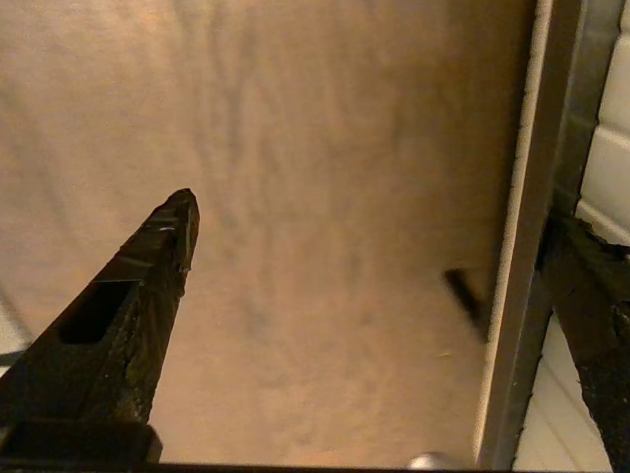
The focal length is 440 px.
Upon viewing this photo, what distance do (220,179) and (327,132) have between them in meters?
0.101

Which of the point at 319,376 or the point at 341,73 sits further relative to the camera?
the point at 319,376

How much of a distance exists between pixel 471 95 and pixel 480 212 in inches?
4.68

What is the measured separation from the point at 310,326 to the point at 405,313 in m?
0.107

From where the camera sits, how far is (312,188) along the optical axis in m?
0.404

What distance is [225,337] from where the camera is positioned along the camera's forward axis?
1.556ft

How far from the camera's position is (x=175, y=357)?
47.2 cm

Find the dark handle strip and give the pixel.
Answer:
[467, 298]

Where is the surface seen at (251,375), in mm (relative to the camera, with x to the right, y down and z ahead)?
(-73, 159, 506)

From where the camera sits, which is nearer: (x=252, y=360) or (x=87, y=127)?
(x=87, y=127)

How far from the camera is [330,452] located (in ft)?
1.966

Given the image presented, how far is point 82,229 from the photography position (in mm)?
398

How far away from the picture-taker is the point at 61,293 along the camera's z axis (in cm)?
42.1

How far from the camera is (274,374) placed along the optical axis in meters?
0.511

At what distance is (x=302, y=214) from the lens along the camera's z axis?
418mm

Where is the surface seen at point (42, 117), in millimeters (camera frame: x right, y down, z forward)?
(-212, -93, 347)

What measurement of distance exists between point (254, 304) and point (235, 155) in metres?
0.162
